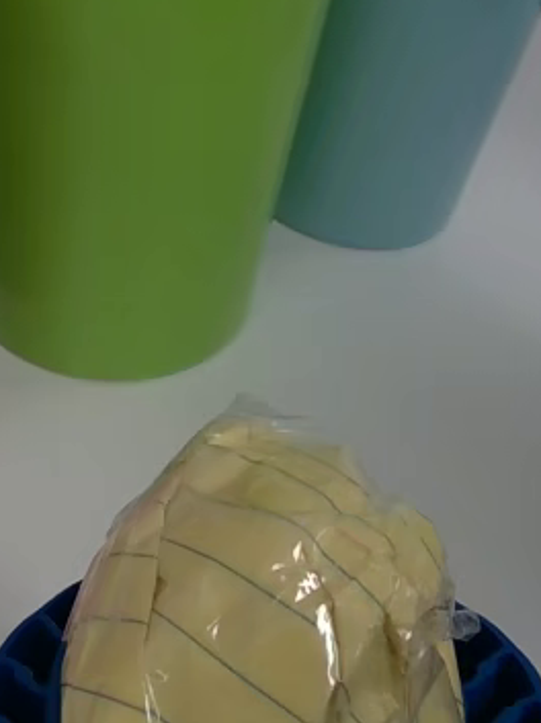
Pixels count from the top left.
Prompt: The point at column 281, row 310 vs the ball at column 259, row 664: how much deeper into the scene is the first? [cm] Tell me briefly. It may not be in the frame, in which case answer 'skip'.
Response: Around 34.7 centimetres, I think.

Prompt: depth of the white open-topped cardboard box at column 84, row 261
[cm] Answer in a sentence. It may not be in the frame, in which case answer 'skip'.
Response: skip

